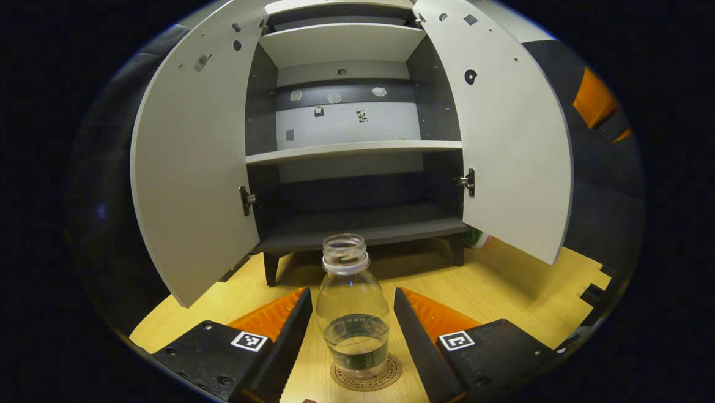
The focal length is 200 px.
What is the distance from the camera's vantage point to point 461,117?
1.117 feet

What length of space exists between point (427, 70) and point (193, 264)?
0.727 meters

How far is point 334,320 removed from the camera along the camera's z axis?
110mm

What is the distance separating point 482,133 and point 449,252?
0.379m

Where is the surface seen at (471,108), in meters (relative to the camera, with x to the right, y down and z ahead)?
(0.225, -0.207, 0.295)

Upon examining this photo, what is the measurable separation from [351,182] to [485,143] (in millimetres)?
417

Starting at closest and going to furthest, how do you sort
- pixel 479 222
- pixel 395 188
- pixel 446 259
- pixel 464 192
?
pixel 479 222 → pixel 464 192 → pixel 446 259 → pixel 395 188

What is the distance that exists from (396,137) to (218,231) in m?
0.598

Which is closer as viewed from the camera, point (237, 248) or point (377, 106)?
point (237, 248)

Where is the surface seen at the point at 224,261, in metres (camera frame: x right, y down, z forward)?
(-0.198, 0.102, 0.231)

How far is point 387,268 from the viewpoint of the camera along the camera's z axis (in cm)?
46.9

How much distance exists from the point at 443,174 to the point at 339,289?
1.506 ft

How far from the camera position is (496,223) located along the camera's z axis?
281mm

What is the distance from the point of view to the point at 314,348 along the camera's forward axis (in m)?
0.222

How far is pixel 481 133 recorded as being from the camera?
0.954 ft

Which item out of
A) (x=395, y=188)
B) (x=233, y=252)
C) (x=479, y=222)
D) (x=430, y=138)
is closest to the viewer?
(x=233, y=252)

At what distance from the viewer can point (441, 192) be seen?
0.503 m

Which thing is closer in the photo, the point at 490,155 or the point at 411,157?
the point at 490,155

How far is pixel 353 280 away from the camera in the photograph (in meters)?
0.112

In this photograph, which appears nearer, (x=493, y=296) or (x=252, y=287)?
(x=493, y=296)

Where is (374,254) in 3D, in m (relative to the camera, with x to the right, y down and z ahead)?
(0.049, 0.174, 0.546)

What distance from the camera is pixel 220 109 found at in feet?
0.754

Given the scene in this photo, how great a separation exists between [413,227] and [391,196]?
0.783ft
